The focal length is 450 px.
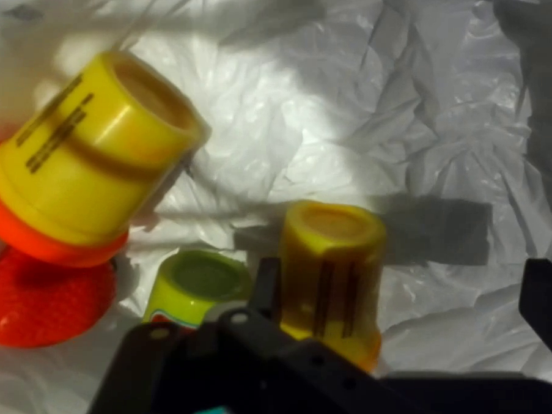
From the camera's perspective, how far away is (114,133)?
0.441 feet

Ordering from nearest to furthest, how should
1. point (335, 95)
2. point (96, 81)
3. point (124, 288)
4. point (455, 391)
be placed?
point (455, 391) < point (96, 81) < point (335, 95) < point (124, 288)

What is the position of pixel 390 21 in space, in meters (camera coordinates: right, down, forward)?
(0.037, -0.060, 0.141)

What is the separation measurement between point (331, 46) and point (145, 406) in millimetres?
117

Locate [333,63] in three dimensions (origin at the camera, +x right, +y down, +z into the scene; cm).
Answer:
(2.0, -4.8, 15.1)

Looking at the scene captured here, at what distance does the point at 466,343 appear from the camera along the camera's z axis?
0.209m

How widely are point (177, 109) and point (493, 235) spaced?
0.438 ft

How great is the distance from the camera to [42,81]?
0.141 metres

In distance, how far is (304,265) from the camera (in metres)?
0.154

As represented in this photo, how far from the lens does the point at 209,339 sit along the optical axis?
0.377 feet

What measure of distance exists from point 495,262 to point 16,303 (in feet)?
0.608

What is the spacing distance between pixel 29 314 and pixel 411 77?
0.508 feet

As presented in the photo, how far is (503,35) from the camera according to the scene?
14.0cm

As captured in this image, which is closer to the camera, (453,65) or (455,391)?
(455,391)

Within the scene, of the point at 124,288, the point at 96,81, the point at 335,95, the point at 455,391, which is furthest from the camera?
the point at 124,288

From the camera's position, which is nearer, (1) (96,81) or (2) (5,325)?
(1) (96,81)

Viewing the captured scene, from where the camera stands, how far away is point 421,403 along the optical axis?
0.084m

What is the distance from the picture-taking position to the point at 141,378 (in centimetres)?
9.4

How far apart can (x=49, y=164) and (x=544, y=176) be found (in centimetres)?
17.1

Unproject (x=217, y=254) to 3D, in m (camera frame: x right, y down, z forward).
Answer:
(-0.024, 0.020, 0.192)

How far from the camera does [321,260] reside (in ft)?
0.495

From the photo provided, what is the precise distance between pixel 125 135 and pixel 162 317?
0.233 ft

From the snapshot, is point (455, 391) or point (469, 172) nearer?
point (455, 391)
